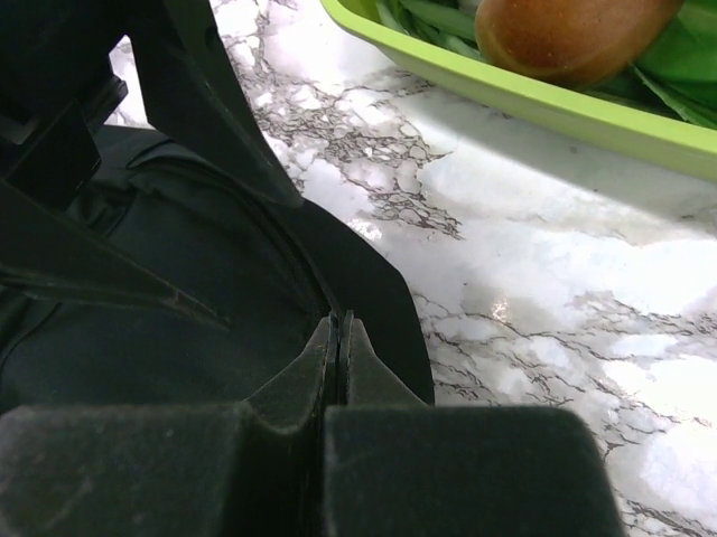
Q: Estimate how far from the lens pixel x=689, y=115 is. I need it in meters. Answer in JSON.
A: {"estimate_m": 0.190}
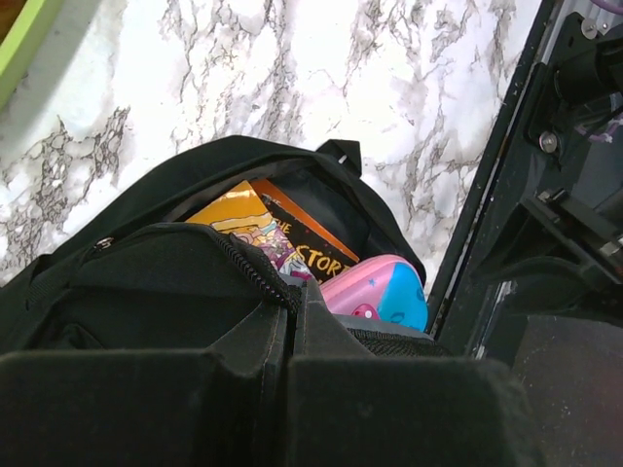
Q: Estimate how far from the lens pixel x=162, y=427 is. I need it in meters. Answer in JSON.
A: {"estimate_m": 0.031}
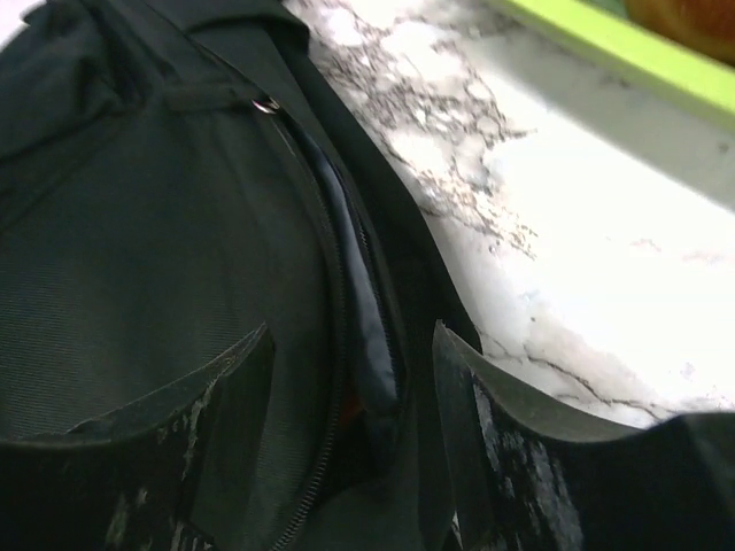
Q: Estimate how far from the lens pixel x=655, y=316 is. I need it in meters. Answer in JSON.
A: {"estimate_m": 0.183}
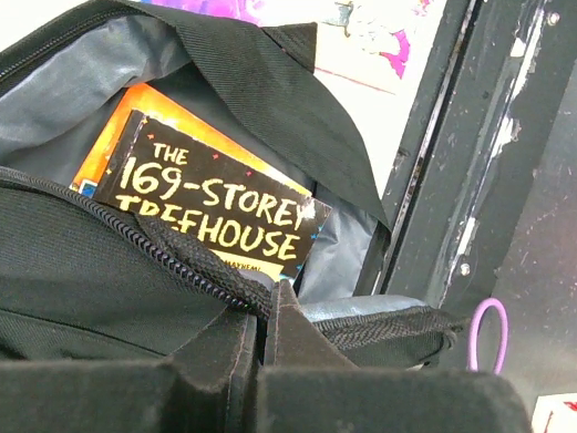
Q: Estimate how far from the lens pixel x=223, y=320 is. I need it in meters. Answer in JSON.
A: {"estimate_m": 0.104}
